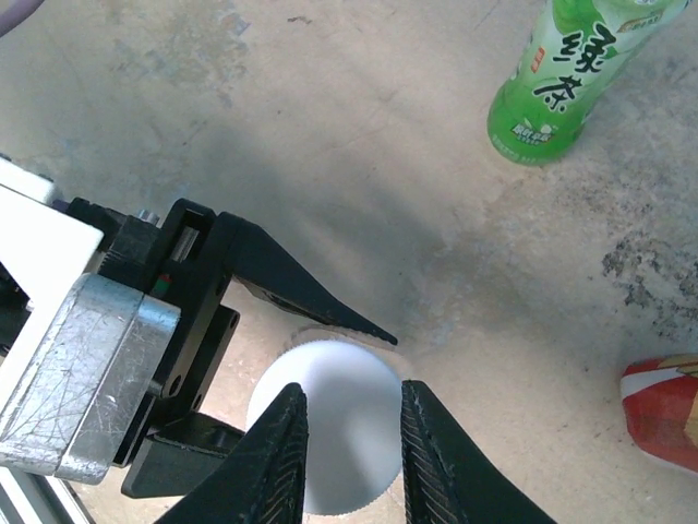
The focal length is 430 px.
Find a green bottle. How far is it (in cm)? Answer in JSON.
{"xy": [585, 40], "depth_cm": 21.4}
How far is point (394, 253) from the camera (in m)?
0.321
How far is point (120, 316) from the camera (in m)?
0.092
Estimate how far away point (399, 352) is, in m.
0.302
